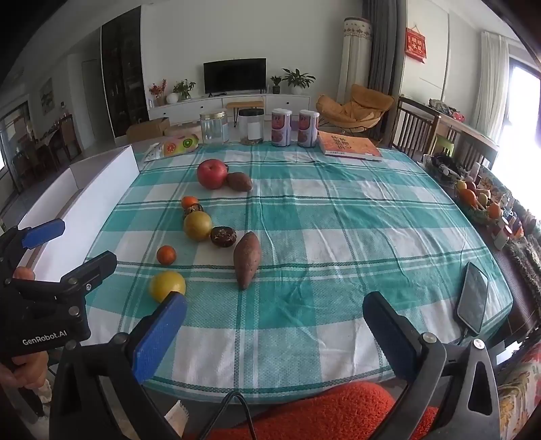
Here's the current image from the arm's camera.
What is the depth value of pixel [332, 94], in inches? 95.1 in.
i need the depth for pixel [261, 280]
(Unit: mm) 285 mm.
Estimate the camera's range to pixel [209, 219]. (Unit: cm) 32.8 cm.
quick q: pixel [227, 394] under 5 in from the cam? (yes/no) No.
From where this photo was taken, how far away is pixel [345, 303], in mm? 261 mm.
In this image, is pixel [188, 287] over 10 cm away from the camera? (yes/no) Yes.
